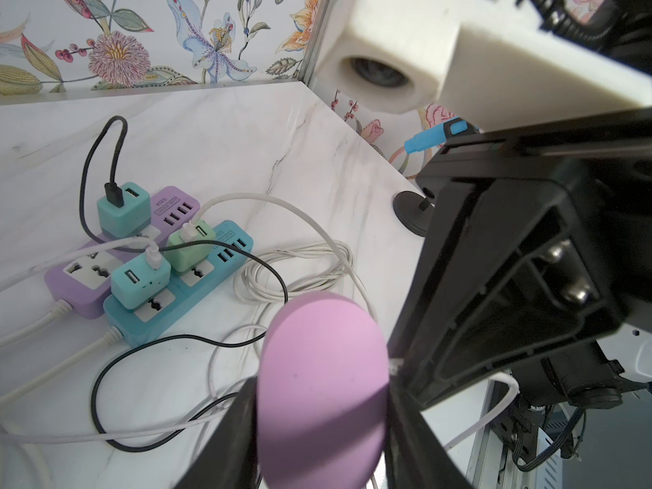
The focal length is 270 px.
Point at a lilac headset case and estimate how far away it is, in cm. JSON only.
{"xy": [322, 398], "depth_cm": 7.6}
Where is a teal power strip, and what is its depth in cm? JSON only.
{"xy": [142, 324], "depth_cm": 25.0}
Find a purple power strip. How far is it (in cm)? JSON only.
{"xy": [77, 280], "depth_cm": 24.9}
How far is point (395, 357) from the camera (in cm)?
10.4
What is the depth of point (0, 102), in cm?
35.7
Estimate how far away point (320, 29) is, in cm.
71.1
